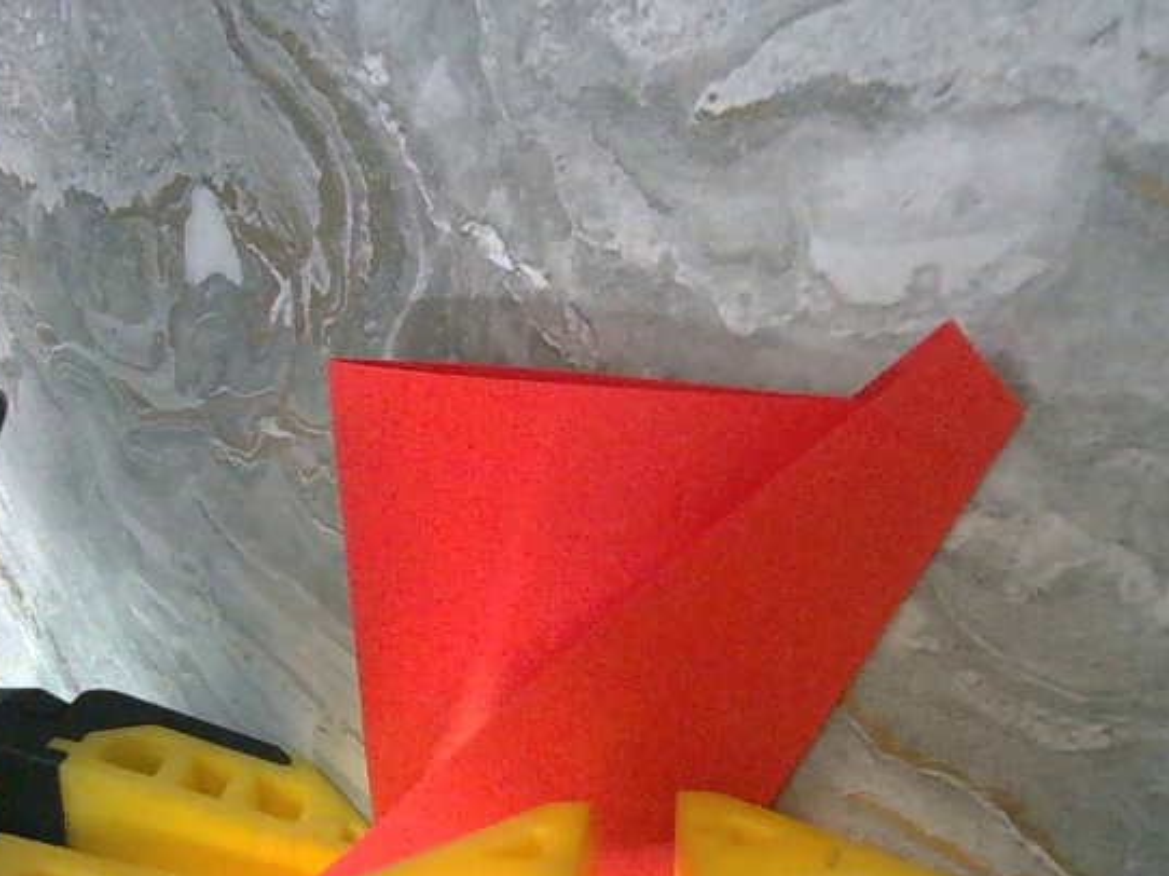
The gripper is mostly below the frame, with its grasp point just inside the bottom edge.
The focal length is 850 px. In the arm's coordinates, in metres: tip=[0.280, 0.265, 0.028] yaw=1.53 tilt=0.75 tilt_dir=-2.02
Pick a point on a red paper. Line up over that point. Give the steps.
Red paper: pixel (626, 583)
Going straight down, the gripper lands at: (652, 827)
Offset right in the image ≈ -0.006 m
Offset up in the image ≈ 0.027 m
Image right, in the arm's axes = (cos(yaw), sin(yaw)) = (cos(1.53), sin(1.53)) = (0.041, 0.999)
Image up, in the arm's axes = (-sin(yaw), cos(yaw)) = (-0.999, 0.041)
Move = offset right × image right + offset up × image up = -0.006 × (0.041, 0.999) + 0.027 × (-0.999, 0.041) = (-0.027, -0.005) m
Target = tip + move = (0.280, 0.265) + (-0.027, -0.005) = (0.253, 0.260) m
Length of the move = √((-0.027)² + (-0.005)²) = 0.027 m
Lined up already (within 0.02 m)? 0.027 ≥ 0.02, so no
